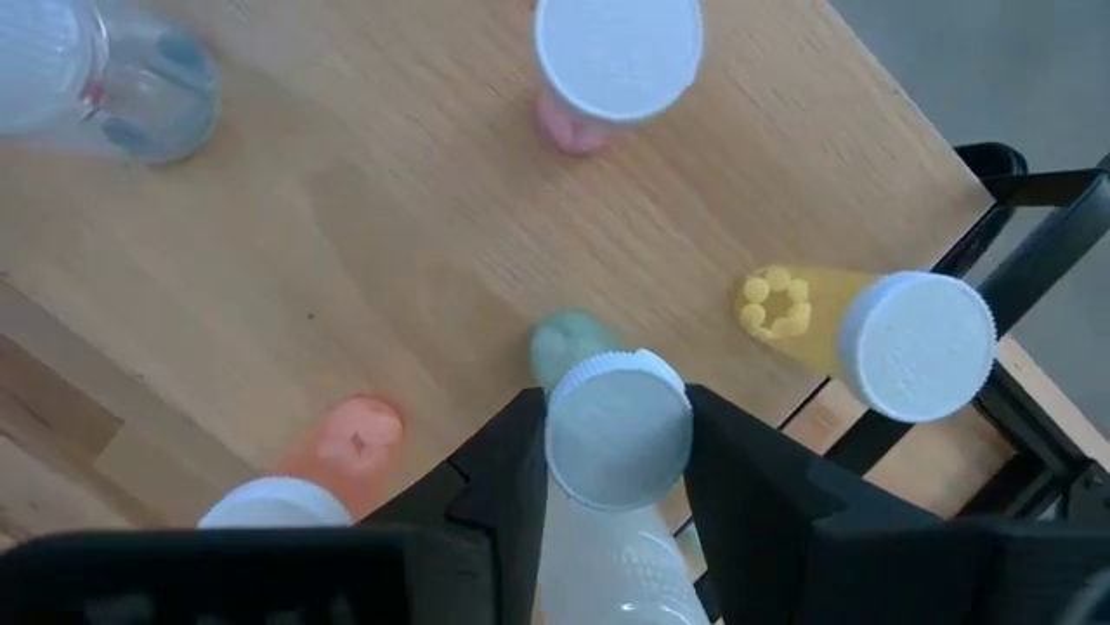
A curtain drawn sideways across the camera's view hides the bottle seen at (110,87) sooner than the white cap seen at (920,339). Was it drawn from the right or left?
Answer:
Left.
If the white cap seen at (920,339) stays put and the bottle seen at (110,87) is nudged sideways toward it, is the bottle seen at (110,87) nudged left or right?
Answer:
Right.
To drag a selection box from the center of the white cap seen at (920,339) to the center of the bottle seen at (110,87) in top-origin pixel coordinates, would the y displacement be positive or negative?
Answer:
Negative.
